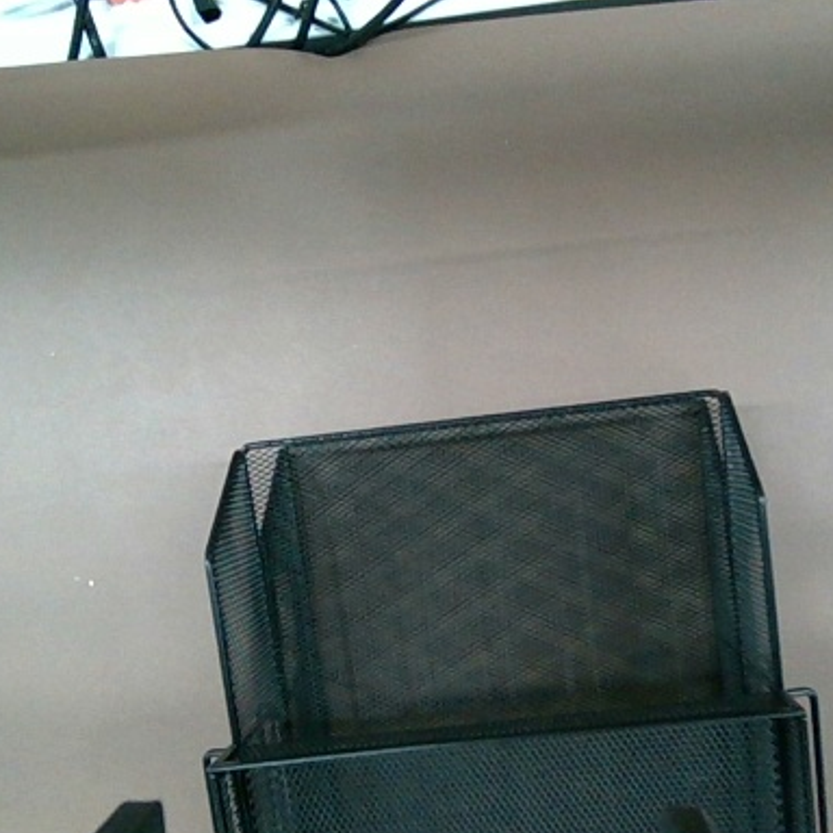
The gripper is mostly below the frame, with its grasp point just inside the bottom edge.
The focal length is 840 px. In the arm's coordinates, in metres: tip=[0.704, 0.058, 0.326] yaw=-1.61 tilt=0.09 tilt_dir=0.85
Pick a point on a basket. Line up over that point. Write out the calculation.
Basket: pixel (497, 625)
Going straight down, the gripper lands at: (493, 593)
Offset right in the image: about 0.002 m
Offset up in the image: about -0.019 m
Image right, in the arm's axes = (cos(yaw), sin(yaw)) = (cos(-1.61), sin(-1.61)) = (-0.039, -0.999)
Image up, in the arm's axes = (-sin(yaw), cos(yaw)) = (0.999, -0.039)
Move = offset right * image right + offset up * image up = 0.002 * (-0.039, -0.999) + (-0.019) * (0.999, -0.039) = (-0.019, -0.001) m
New position = tip + move = (0.704, 0.058) + (-0.019, -0.001) = (0.685, 0.057) m
Distance to move = sqrt((-0.019)^2 + (-0.001)^2) = 0.019 m
Lined up to begin with (within 0.02 m)? 0.019 < 0.02, so yes
